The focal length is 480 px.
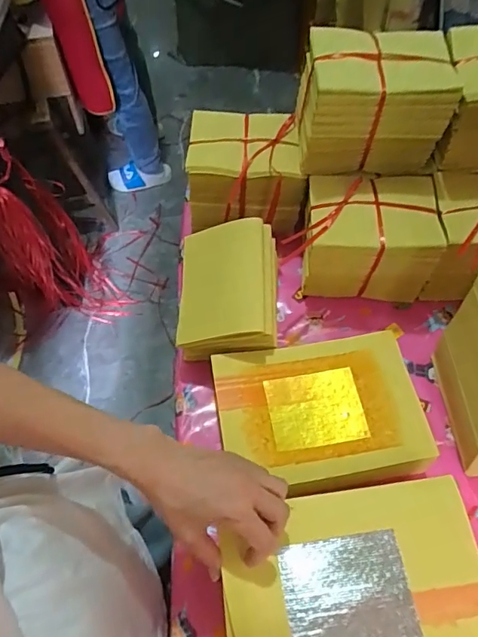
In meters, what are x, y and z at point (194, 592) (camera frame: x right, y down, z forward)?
(-0.051, 0.316, 0.546)

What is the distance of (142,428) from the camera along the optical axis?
0.396 m

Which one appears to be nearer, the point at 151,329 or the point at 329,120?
the point at 329,120

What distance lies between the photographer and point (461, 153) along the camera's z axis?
2.005 feet

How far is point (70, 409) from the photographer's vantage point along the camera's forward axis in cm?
36.8

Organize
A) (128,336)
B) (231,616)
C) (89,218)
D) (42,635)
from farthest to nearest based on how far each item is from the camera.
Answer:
1. (89,218)
2. (128,336)
3. (231,616)
4. (42,635)

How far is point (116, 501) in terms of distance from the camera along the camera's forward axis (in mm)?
546

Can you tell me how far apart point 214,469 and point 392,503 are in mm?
176

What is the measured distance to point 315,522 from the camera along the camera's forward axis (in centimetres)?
43.9

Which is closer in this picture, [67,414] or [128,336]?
[67,414]

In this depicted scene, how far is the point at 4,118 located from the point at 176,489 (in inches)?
51.17

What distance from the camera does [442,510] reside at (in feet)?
1.436

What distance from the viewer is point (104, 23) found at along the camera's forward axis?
1242 millimetres

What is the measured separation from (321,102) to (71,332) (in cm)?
122.1

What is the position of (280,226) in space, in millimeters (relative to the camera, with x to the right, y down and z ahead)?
(61, -135, 697)

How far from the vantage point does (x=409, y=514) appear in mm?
439

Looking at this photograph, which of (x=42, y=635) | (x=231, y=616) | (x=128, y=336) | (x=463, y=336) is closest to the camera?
(x=42, y=635)

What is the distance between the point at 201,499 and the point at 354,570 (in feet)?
0.522

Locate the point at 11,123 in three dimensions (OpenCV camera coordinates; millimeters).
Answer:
(-622, -535, 1300)

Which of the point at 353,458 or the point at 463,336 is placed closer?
the point at 353,458

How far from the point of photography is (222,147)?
2.157 feet

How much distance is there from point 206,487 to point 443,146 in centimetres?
50.1

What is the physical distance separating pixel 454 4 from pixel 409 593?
116.7 centimetres
